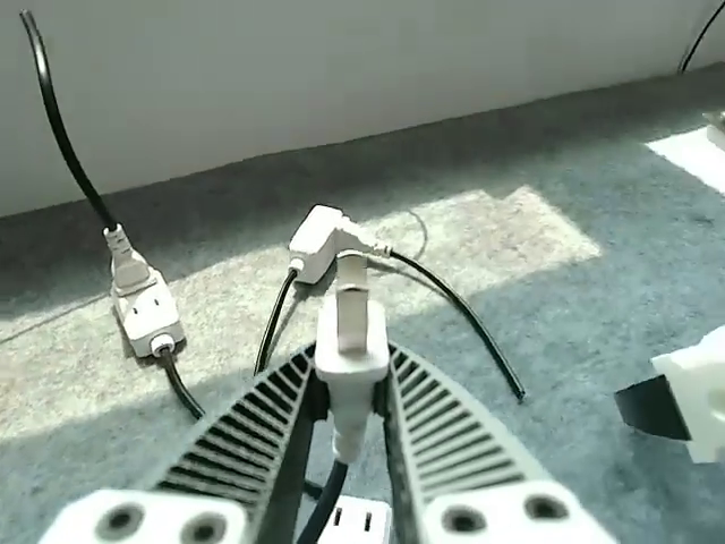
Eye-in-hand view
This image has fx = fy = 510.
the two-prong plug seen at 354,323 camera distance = 11.5 cm.
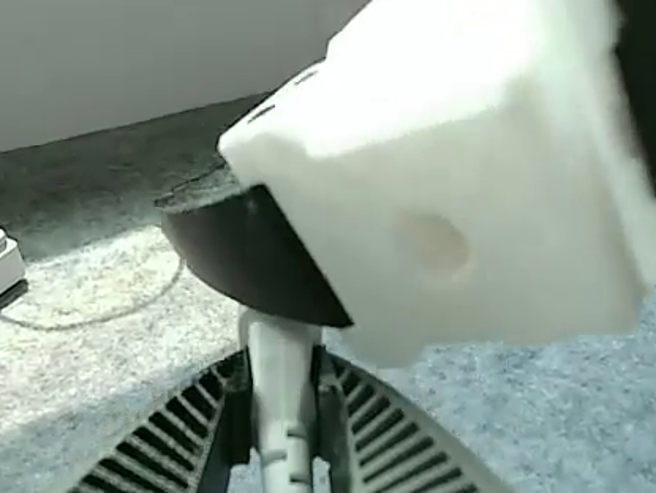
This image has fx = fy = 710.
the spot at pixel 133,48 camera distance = 43.3 cm.
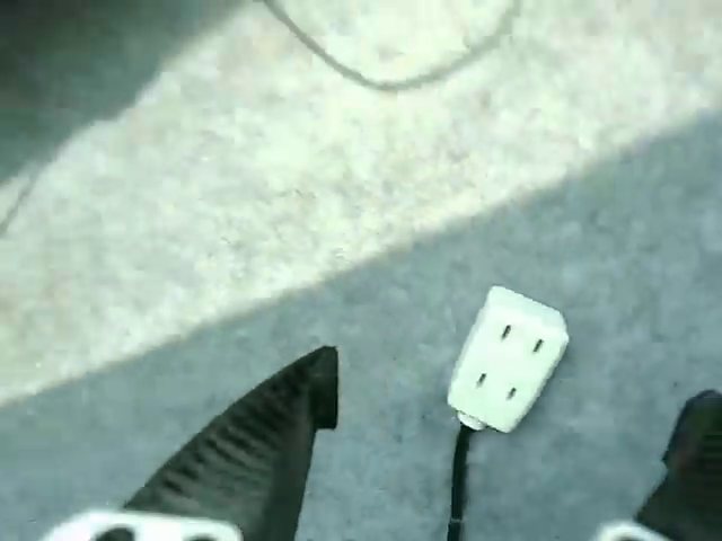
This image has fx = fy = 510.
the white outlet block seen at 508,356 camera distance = 17.6 cm.
